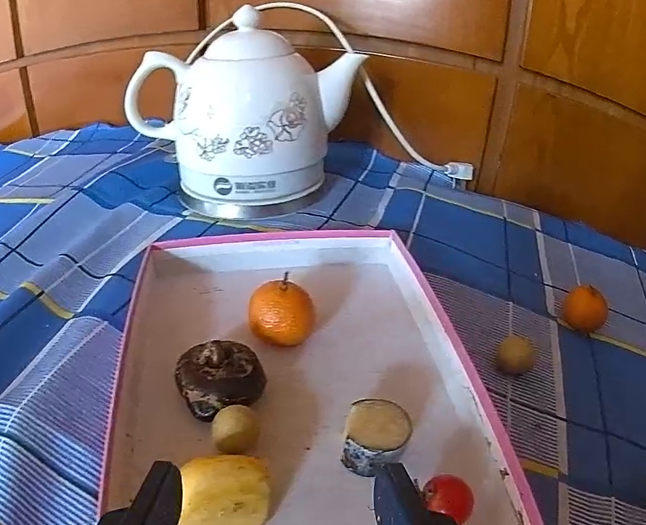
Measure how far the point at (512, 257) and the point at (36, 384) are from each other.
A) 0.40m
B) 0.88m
A
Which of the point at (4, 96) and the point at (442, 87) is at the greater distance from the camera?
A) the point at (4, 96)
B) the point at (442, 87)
A
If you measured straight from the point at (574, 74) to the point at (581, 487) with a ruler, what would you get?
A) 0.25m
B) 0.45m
B
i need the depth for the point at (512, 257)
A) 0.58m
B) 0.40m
B
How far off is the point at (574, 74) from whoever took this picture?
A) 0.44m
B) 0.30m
A
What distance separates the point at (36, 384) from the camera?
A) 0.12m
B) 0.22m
B
